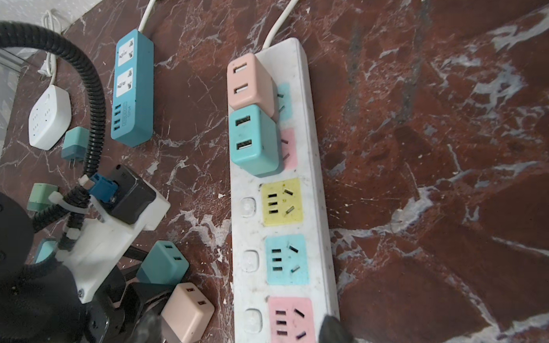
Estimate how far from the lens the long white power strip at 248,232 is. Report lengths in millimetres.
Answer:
About 226 millimetres
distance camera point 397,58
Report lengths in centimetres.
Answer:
About 24.3 centimetres
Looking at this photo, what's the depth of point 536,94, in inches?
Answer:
About 8.0 inches
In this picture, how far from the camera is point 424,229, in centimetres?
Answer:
About 20.7 centimetres
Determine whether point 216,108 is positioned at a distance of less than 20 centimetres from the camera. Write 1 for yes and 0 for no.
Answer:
0
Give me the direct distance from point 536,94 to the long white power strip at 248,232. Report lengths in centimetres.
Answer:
About 21.7 centimetres
